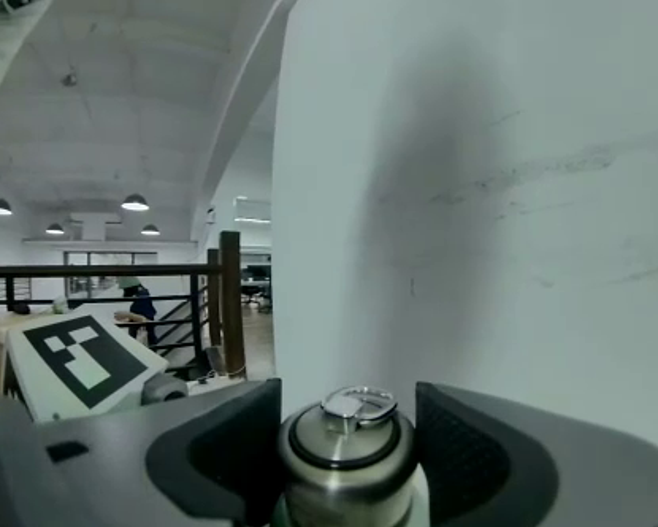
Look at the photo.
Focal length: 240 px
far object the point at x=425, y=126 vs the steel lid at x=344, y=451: point at x=425, y=126
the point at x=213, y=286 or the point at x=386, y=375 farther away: point at x=213, y=286
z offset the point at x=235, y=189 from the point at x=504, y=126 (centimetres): 437
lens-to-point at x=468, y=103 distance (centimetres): 23
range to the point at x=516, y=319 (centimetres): 19
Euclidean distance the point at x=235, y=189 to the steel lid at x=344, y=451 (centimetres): 511
